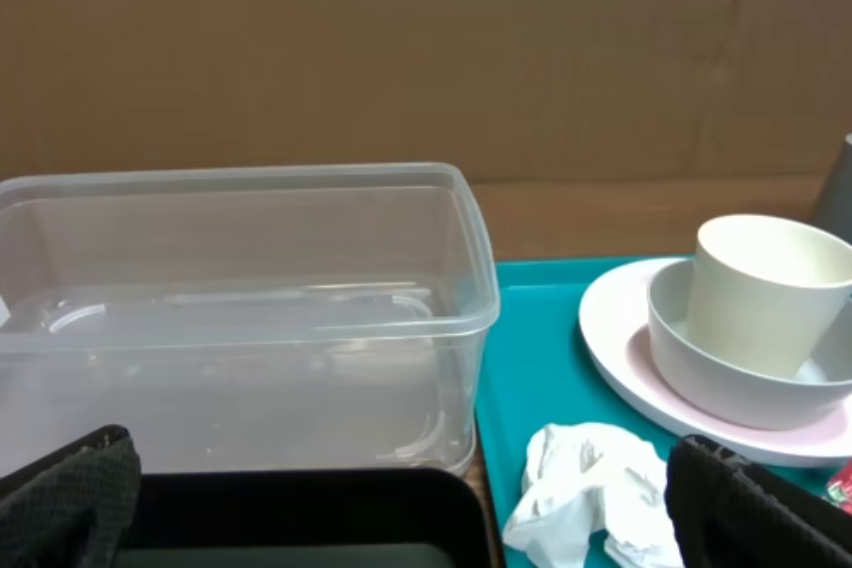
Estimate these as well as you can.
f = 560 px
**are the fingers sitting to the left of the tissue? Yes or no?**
yes

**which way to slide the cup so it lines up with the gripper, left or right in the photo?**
left

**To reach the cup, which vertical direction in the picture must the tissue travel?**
up

